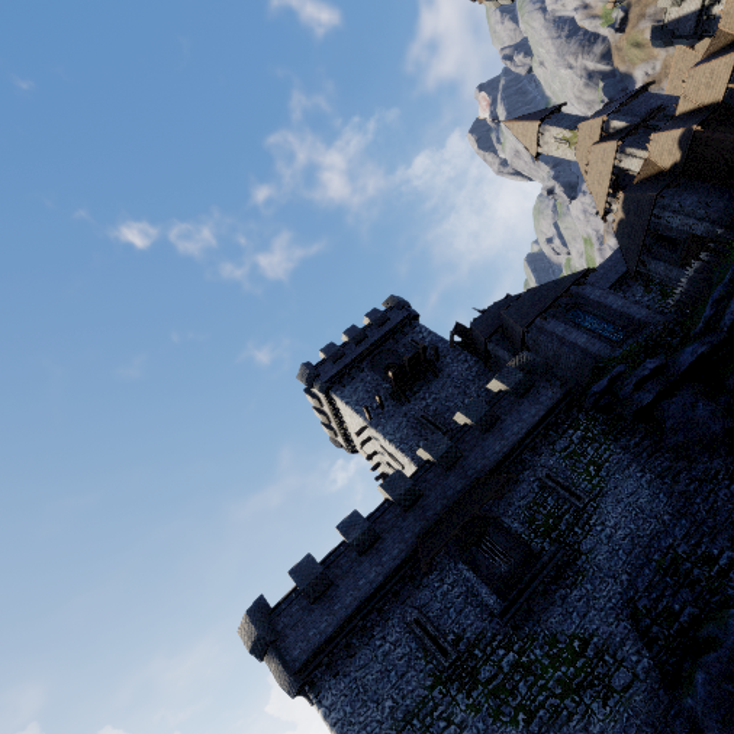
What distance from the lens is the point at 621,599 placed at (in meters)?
19.5

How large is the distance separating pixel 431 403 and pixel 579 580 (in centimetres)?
1606

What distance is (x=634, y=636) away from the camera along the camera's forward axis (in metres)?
18.7

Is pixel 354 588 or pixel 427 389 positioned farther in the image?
pixel 427 389

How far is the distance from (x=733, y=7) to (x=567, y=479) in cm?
3211

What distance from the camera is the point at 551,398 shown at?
2568 cm

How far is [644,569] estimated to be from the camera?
65.2ft

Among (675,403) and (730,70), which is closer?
(675,403)

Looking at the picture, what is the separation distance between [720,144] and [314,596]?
34.8m

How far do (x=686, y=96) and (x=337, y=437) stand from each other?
3735 cm

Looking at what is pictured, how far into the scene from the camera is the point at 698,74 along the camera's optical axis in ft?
99.4

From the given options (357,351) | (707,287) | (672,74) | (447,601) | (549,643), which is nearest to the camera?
(549,643)

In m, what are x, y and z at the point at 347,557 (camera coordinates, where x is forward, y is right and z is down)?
(22.55, -0.92, 9.19)

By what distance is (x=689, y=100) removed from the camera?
31.5 metres

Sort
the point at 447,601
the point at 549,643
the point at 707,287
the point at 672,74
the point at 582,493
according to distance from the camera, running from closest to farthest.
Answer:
the point at 549,643 < the point at 447,601 < the point at 582,493 < the point at 707,287 < the point at 672,74

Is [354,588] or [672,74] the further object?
[672,74]

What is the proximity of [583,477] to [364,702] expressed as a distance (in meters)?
14.1

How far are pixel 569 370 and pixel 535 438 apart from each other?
6493 millimetres

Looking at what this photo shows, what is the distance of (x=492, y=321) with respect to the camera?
114 feet

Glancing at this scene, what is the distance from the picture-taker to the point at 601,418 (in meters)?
24.8

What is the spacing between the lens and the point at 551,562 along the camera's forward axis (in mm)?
20553

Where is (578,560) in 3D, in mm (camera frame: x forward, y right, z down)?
(20779, 9371, 8569)

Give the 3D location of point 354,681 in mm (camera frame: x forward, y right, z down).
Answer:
(19674, -495, 13131)
